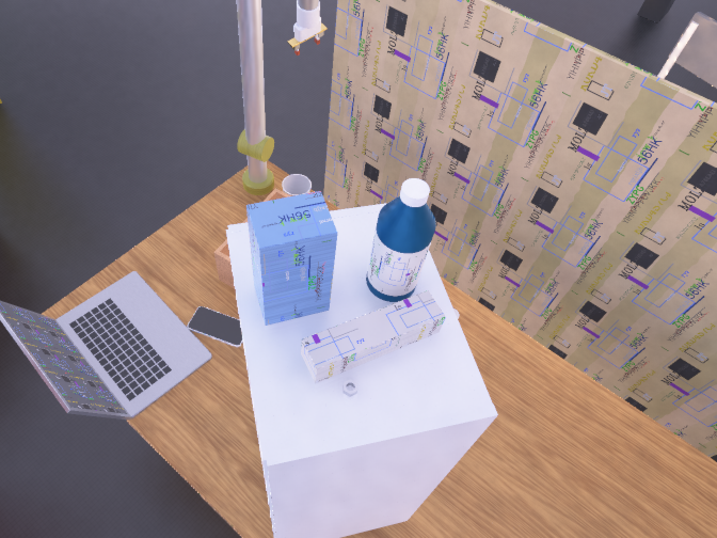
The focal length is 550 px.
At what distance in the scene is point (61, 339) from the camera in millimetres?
1219

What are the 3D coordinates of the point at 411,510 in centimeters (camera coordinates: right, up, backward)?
(9.9, -45.6, -104.2)

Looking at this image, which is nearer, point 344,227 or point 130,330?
point 344,227

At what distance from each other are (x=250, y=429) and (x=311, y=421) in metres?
0.65

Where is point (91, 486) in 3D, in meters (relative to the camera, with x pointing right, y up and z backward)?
(-0.848, -0.689, -1.703)

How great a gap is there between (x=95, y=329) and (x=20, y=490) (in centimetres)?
79.5

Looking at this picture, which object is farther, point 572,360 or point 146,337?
point 572,360

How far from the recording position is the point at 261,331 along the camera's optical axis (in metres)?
0.67

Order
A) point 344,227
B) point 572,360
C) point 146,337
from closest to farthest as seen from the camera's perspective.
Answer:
point 344,227 < point 146,337 < point 572,360

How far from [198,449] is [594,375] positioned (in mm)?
1347

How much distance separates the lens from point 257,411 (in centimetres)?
61.2

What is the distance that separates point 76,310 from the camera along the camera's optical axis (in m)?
1.31

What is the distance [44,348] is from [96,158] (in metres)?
1.65

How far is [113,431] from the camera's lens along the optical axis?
1.81m

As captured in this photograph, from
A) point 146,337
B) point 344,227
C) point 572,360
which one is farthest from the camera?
point 572,360

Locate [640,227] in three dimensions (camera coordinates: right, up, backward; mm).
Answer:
(716, 104, -1431)

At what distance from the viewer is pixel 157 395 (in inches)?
47.79

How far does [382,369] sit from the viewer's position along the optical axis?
2.159 ft

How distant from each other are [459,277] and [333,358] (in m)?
1.46

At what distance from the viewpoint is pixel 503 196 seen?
5.425 feet

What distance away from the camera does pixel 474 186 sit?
5.574 feet

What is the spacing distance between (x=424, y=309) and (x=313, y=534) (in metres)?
0.56
